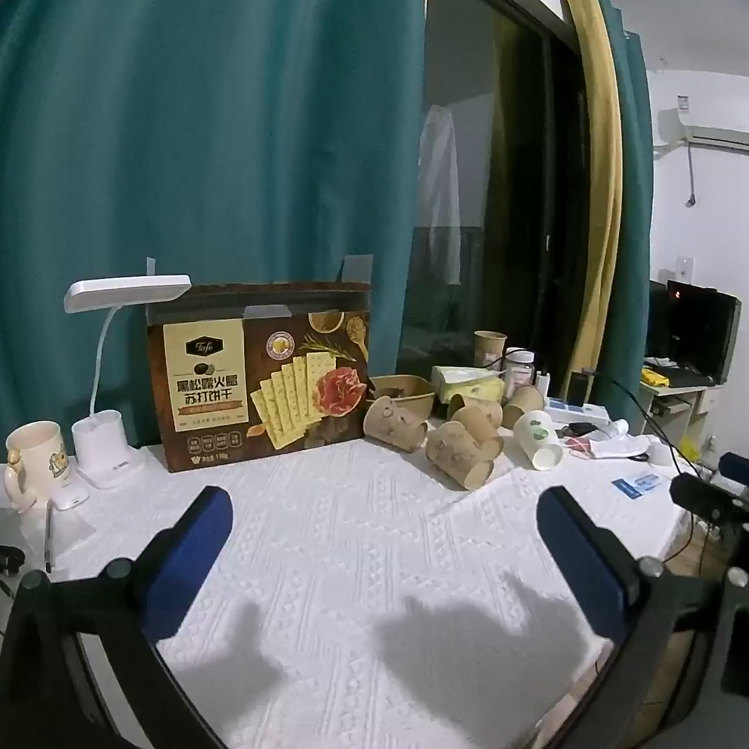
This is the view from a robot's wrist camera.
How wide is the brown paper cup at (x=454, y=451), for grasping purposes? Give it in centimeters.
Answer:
6.0 centimeters
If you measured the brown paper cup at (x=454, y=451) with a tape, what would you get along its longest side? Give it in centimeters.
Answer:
10.5 centimeters
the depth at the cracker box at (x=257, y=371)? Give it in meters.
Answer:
0.493 meters
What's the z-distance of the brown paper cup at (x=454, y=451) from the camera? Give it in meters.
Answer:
0.494 meters
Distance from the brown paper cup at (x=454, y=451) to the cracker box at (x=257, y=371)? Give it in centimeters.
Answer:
29.9 centimeters
